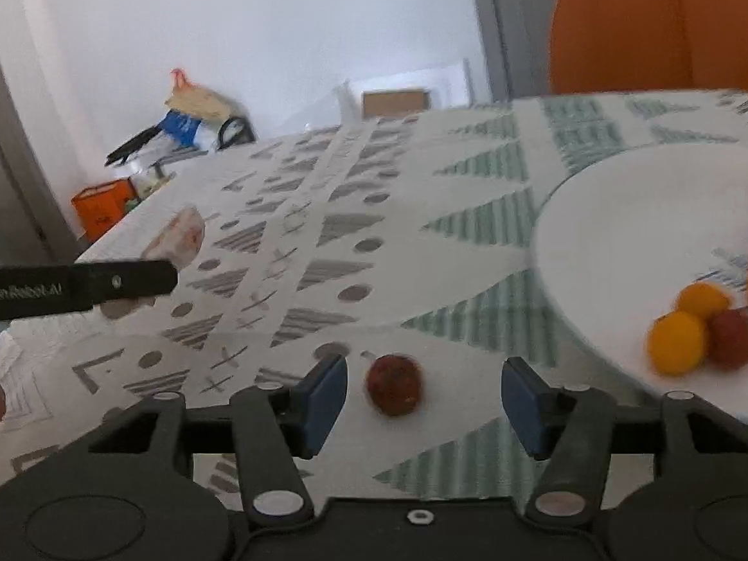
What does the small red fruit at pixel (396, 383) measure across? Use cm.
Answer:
2.4 centimetres
